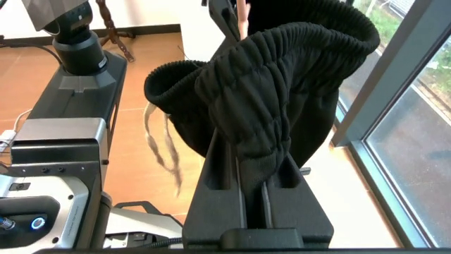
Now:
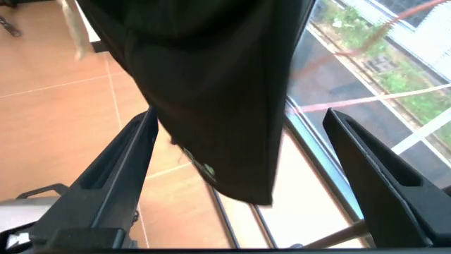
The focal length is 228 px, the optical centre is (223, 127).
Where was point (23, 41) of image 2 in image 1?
[135, 66]
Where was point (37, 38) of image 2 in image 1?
[145, 64]
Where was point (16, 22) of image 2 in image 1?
[132, 50]
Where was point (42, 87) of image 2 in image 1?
[143, 106]
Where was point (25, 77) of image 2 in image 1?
[131, 97]
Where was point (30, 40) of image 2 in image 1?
[140, 65]
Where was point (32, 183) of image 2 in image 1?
[123, 191]
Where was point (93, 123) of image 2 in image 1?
[178, 146]
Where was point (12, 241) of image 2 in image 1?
[108, 244]
